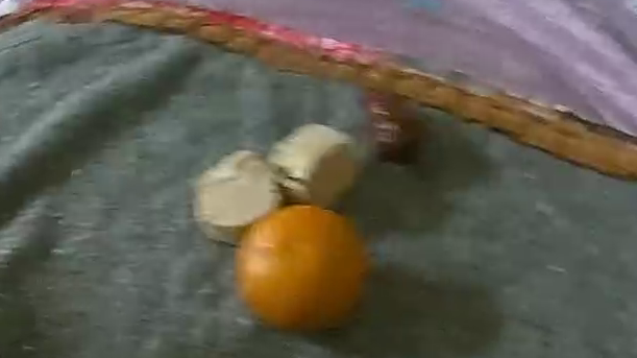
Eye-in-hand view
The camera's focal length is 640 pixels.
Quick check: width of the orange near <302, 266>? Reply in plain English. Width-wise, the orange near <302, 266> comes in at 3.4 cm.
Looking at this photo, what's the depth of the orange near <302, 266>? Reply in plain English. The depth of the orange near <302, 266> is 16.2 cm.
